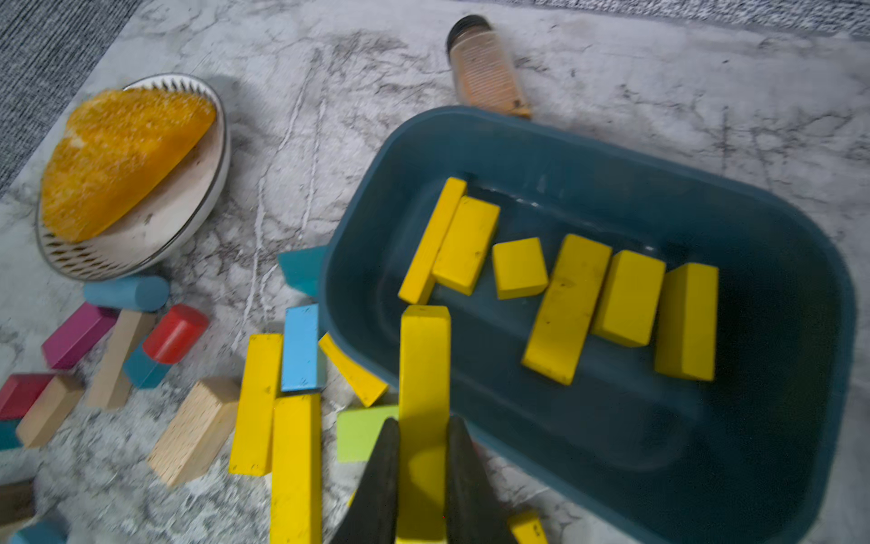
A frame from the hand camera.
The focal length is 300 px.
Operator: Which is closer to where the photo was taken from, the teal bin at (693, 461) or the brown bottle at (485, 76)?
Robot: the teal bin
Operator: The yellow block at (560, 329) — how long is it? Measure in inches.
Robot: 3.5 inches
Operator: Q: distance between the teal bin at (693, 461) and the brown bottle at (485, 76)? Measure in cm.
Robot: 26.4 centimeters
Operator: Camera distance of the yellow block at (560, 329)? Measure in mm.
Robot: 195 millimeters
